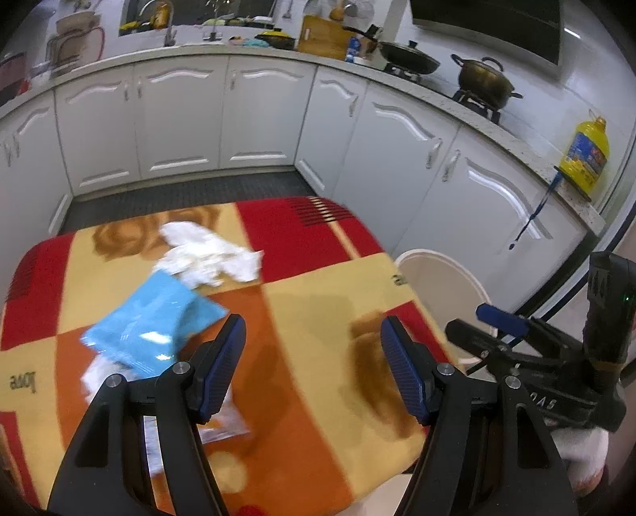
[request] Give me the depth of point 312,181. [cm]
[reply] 129.2 cm.
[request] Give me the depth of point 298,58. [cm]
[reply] 93.5 cm.
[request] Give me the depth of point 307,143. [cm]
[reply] 126.9 cm.
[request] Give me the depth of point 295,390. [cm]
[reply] 19.4 cm.
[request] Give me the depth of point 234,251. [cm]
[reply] 26.5 cm.
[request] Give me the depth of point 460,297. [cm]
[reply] 50.7 cm.
